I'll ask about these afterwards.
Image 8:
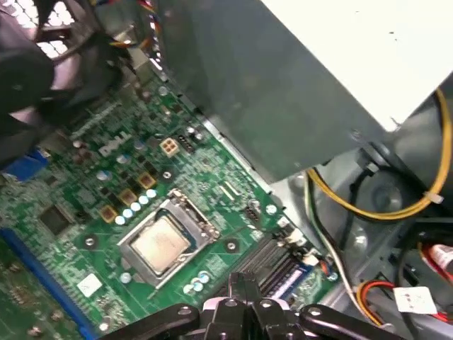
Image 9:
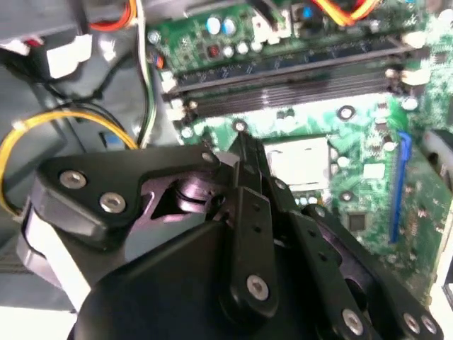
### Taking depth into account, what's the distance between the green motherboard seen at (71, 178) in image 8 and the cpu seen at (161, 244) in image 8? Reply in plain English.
A straight line from the green motherboard seen at (71, 178) in image 8 to the cpu seen at (161, 244) in image 8 would be 8.6 cm long.

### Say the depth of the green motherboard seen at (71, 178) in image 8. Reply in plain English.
Looking through the camera, the green motherboard seen at (71, 178) in image 8 is about 21.1 cm away.

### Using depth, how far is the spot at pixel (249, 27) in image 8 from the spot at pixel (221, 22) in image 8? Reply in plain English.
A string stretched from the spot at pixel (249, 27) in image 8 to the spot at pixel (221, 22) in image 8 would measure 1.9 cm.

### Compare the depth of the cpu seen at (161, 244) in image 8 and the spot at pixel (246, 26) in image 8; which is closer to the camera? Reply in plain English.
Of the cpu seen at (161, 244) in image 8 and the spot at pixel (246, 26) in image 8, the one in front from the camera's view is the spot at pixel (246, 26) in image 8.

